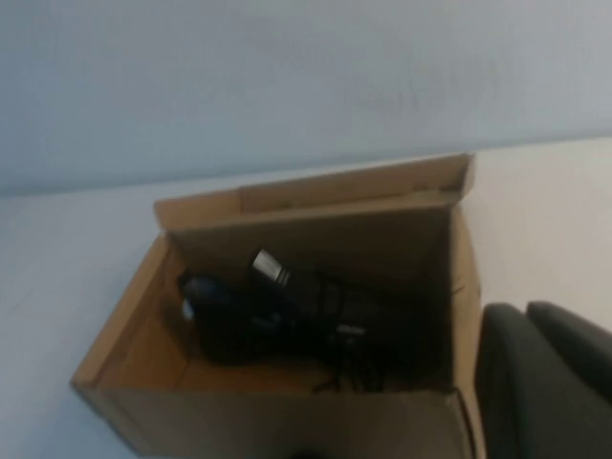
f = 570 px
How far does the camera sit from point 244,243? 61.9 centimeters.
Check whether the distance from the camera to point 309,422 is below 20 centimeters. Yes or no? No.
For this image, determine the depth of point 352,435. 44.5 centimeters.
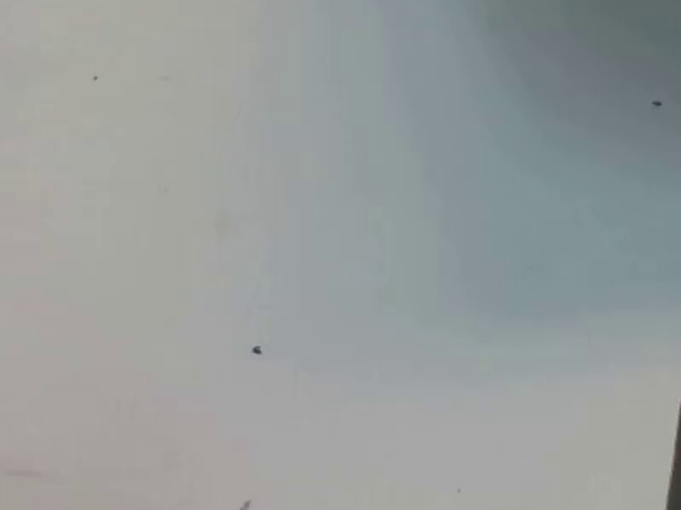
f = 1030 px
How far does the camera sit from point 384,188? 33.2 centimeters.
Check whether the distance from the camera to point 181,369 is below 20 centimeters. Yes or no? No.
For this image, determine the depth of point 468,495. 24.6 centimeters.
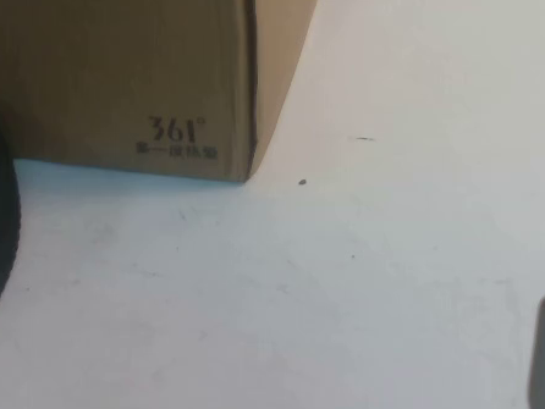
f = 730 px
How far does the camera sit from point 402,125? 37.9 centimeters.
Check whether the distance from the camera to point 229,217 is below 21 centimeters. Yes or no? No.
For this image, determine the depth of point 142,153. 34.1 centimeters.
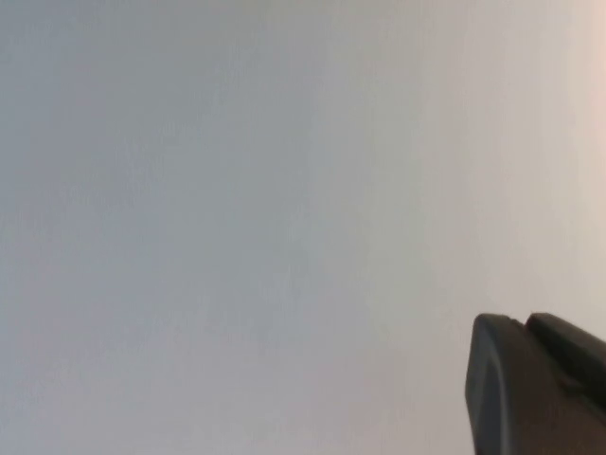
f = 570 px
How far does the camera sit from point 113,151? 43.3 centimeters.
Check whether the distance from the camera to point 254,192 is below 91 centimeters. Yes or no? Yes.
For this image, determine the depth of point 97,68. 41.9 centimeters.
